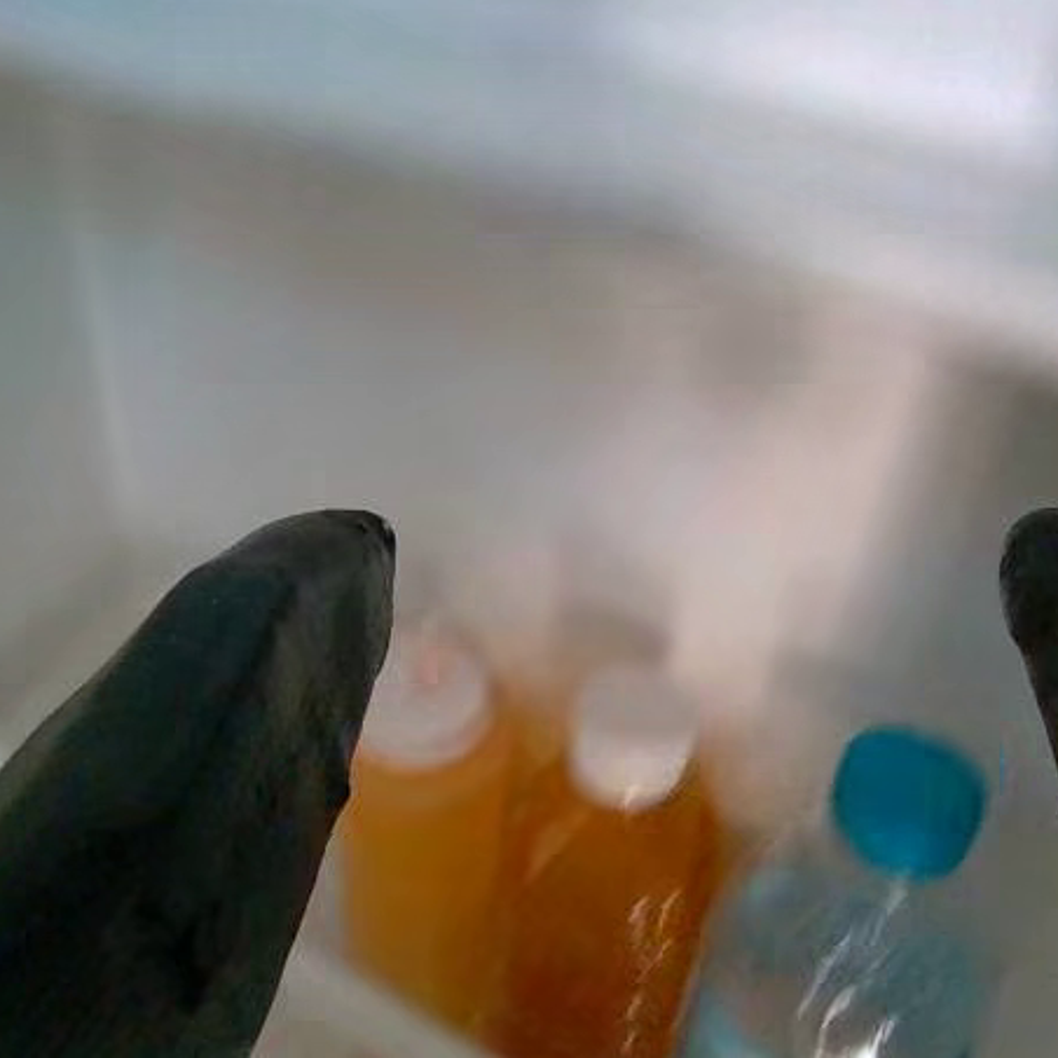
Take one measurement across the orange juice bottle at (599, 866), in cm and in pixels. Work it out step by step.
Actual size ≈ 4.5 cm
Edges: (513, 854), (705, 882)
Apparent size = √((705 − 513)² + (882 − 854)²) = 194 px
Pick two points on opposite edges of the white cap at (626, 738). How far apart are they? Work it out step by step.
Actual size ≈ 2.7 cm
Edges: (572, 738), (696, 738)
Apparent size = 696 − 572 = 124 px
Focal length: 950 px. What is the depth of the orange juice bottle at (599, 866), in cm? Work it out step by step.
Depth = focal length × actual size ÷ apparent size = 950 × 4.5 ÷ 194 = 22.0 cm
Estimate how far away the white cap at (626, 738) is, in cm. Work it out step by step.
Depth = focal length × actual size ÷ apparent size = 950 × 2.7 ÷ 124 = 20.7 cm
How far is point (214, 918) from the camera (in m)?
0.061
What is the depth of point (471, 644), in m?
0.259
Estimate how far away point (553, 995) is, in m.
0.221
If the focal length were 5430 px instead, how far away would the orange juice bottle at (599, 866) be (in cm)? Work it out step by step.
Depth = focal length × actual size ÷ apparent size = 5430 × 4.5 ÷ 194 = 126.0 cm
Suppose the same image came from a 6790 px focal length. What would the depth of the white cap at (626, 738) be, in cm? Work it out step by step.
Depth = focal length × actual size ÷ apparent size = 6790 × 2.7 ÷ 124 = 147.8 cm
